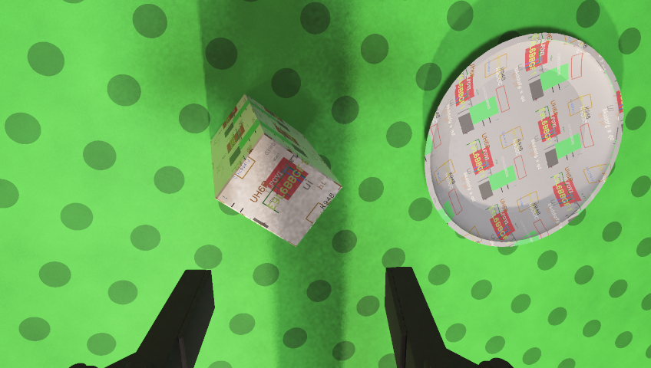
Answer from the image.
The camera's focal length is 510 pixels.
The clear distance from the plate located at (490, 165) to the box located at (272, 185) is 8.5 cm.
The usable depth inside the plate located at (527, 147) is 1.1 cm.
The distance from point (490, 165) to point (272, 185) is 20.8 cm.
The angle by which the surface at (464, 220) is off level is 30°.
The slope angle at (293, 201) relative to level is 0°.
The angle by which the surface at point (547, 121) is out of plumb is 90°.
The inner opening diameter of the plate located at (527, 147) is 15.4 cm.
